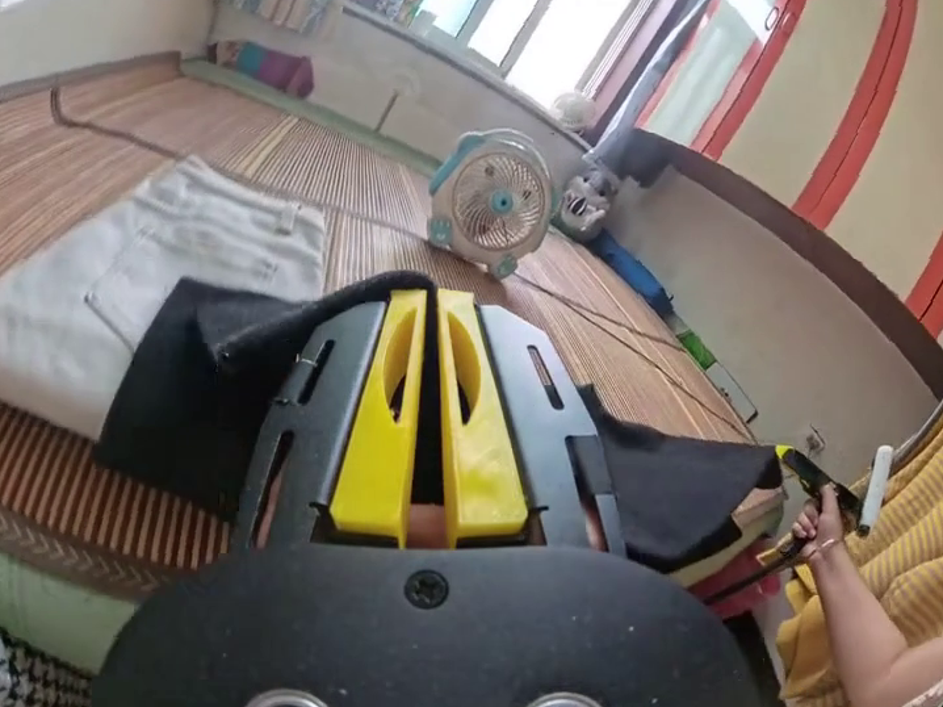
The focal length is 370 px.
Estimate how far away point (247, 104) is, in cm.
117.4
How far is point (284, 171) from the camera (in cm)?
87.5
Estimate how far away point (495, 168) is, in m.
0.89
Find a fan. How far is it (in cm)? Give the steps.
Position in the image: (495, 197)
Opposite edges: (462, 256), (525, 137)
Span in pixels = √((525 − 462)² + (256 − 137)²) = 135 px
True span ≈ 35.3 cm
Depth = focal length × true span / span in pixels = 370 × 35.3 / 135 = 96.7 cm
